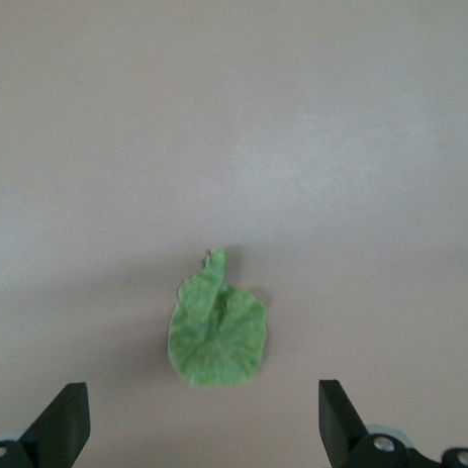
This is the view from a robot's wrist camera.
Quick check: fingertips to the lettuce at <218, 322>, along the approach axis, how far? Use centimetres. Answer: 24.7 cm.
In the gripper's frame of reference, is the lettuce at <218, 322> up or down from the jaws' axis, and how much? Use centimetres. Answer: Down: 5.3 cm.
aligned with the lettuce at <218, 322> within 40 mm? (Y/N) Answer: N.
